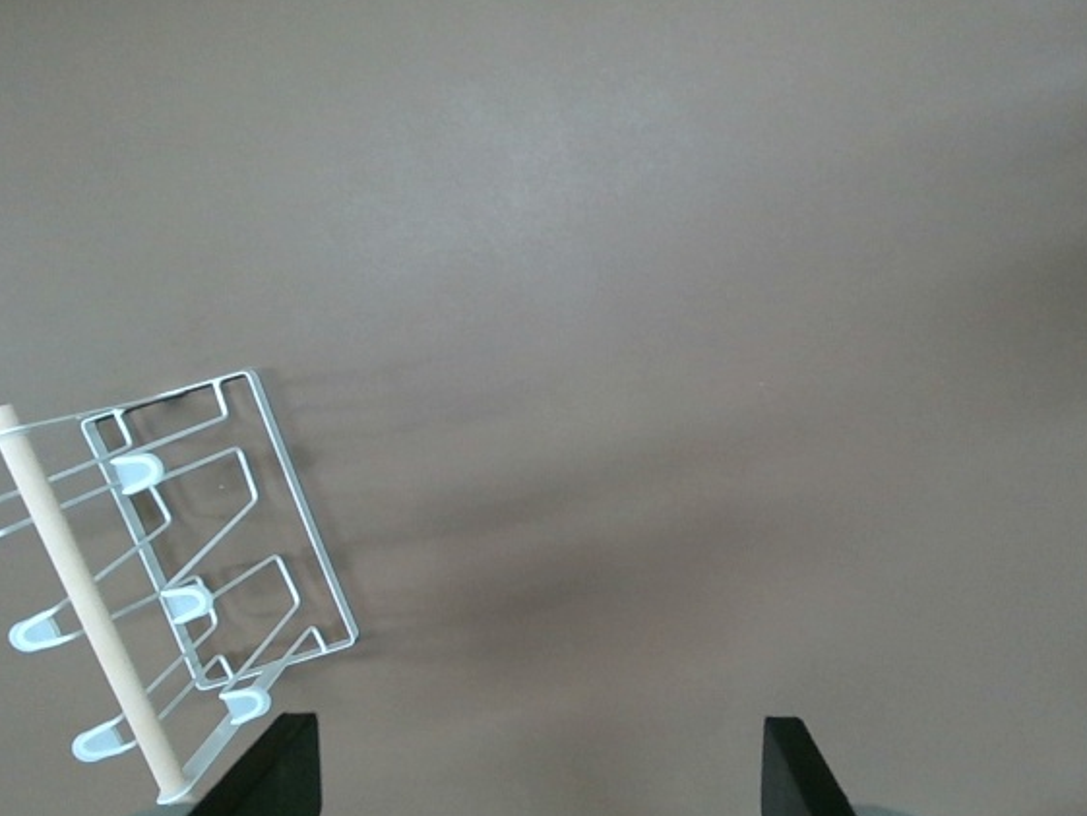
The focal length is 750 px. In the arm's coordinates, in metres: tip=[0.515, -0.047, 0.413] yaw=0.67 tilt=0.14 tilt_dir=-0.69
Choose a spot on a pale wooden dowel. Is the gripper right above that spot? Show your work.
Pale wooden dowel: pixel (51, 524)
Where the gripper would land: (563, 407)
Offset right in the image ≈ -0.270 m
Offset up in the image ≈ -0.026 m
Image right, in the arm's axes = (cos(yaw), sin(yaw)) = (cos(0.67), sin(0.67)) = (0.784, 0.621)
Image up, in the arm's axes = (-sin(yaw), cos(yaw)) = (-0.621, 0.784)
Move = offset right × image right + offset up × image up = -0.270 × (0.784, 0.621) + (-0.026) × (-0.621, 0.784) = (-0.196, -0.188) m
Target = tip + move = (0.515, -0.047) + (-0.196, -0.188) = (0.319, -0.235) m
Distance to move = √((-0.196)² + (-0.188)²) = 0.272 m
Lined up (within 0.02 m)? 0.272 ≥ 0.02, so no
